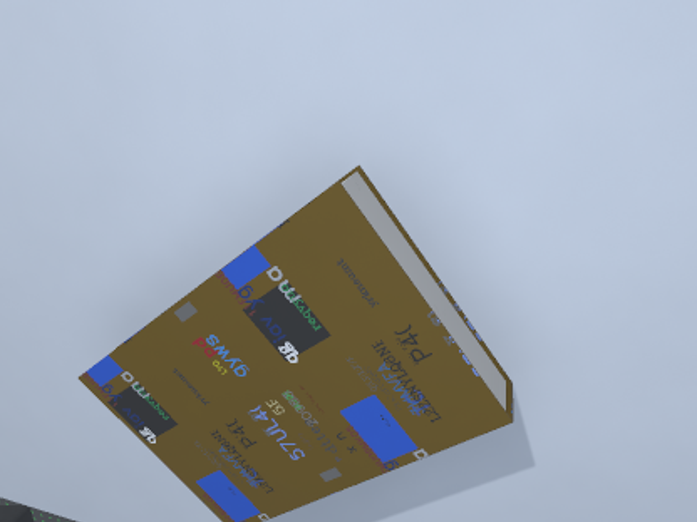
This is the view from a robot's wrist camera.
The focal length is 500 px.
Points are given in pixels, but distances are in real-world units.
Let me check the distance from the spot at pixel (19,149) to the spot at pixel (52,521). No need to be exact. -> 197 centimetres
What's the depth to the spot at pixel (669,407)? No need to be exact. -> 21 centimetres
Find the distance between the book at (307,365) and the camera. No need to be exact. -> 22 centimetres
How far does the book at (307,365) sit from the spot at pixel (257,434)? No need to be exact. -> 5 centimetres
